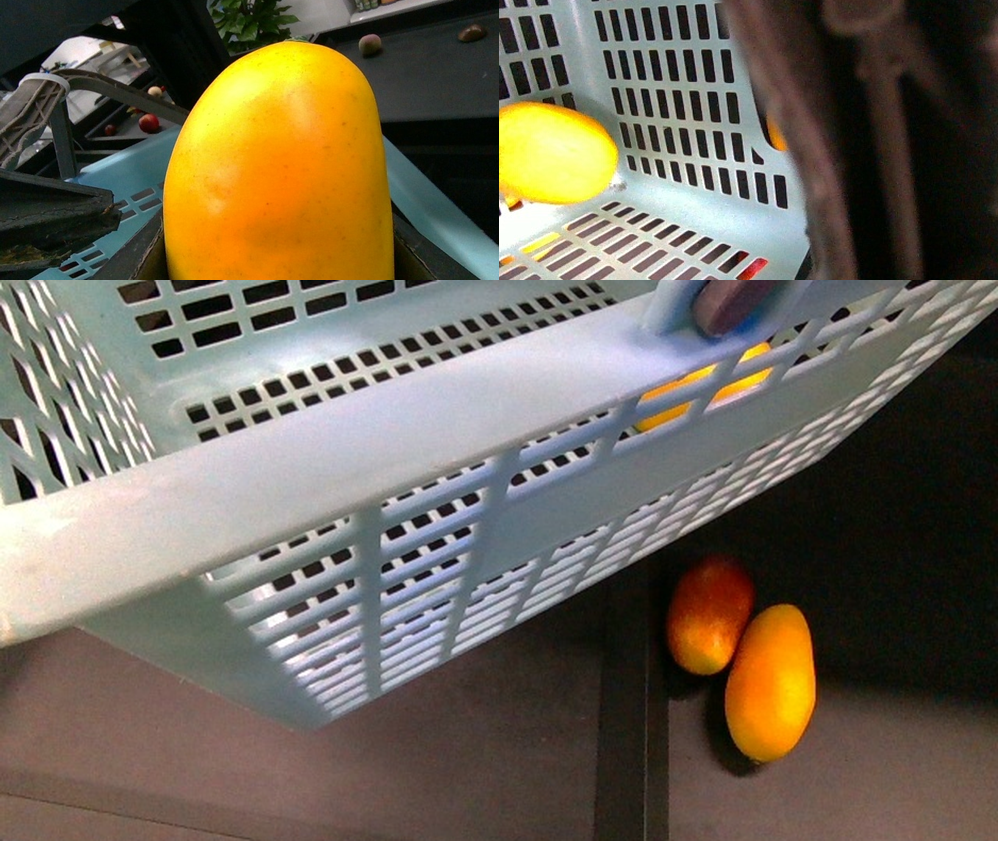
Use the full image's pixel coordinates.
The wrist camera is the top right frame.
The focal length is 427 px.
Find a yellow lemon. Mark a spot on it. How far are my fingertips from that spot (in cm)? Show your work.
Where the fingertips would meet: pixel (839, 245), depth ~ 10.2 cm
Yellow lemon: pixel (543, 151), depth ~ 25.1 cm
Forward = object depth - fingertip depth = 25.1 - 10.2 = 14.9 cm
Right of the fingertips ~ -16.3 cm
Down from the fingertips ~ -2.4 cm
Straight-line distance = sqrt(forward**2 + right**2 + down**2) = sqrt(14.9**2 + (-16.3)**2 + (-2.4)**2) = 22.2 cm
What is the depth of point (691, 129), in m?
0.288
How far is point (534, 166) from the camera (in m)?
0.251
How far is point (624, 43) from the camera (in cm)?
28.6
